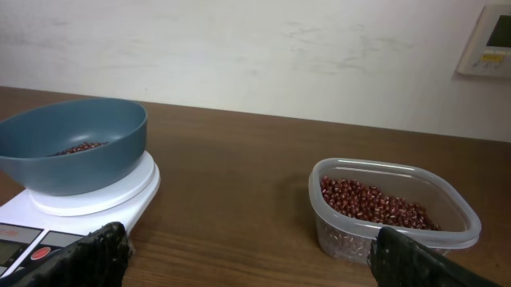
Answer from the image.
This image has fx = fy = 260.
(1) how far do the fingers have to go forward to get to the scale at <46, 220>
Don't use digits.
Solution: Fifteen centimetres.
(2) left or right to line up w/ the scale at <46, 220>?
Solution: Left.
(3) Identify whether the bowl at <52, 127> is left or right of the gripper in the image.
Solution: Left.
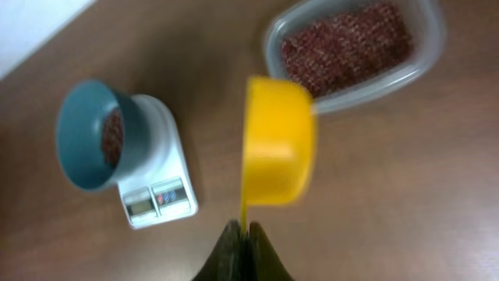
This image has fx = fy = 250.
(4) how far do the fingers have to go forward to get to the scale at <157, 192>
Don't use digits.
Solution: Twenty-eight centimetres.
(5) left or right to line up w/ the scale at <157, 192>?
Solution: Left.
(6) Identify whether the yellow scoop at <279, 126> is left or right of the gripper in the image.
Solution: Right.
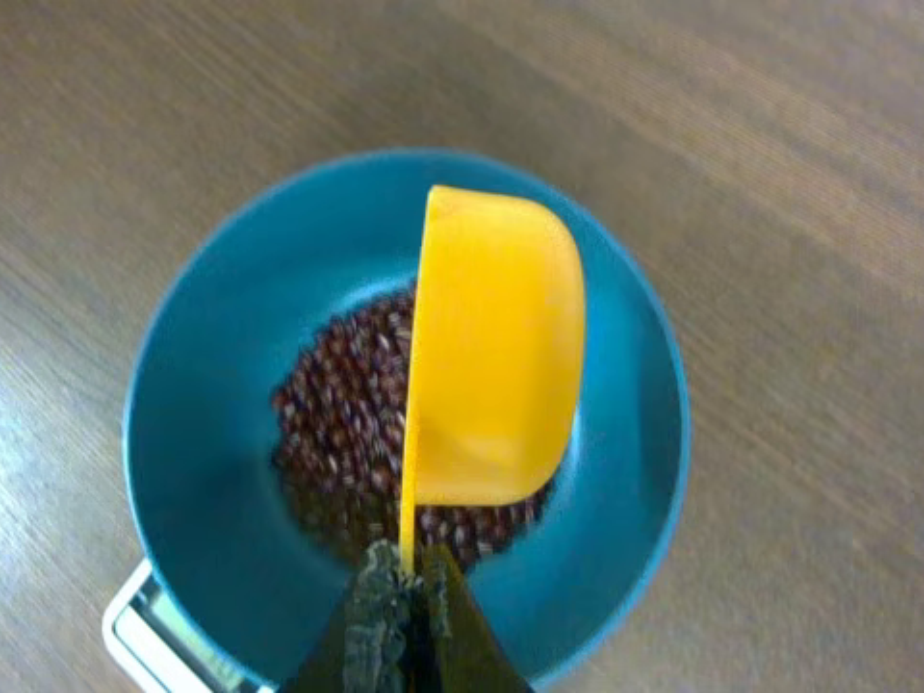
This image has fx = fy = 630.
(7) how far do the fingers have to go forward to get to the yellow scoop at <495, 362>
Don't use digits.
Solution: Two centimetres.
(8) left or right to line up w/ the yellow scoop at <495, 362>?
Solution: Right.
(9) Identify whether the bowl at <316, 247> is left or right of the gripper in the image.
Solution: Left.
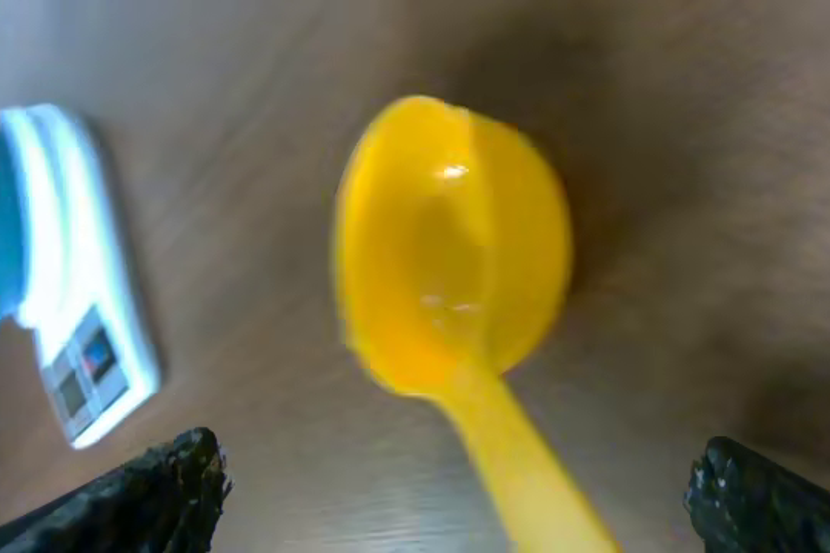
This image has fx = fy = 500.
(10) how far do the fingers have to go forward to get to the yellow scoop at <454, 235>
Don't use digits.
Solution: Five centimetres.
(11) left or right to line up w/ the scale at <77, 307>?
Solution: Left.
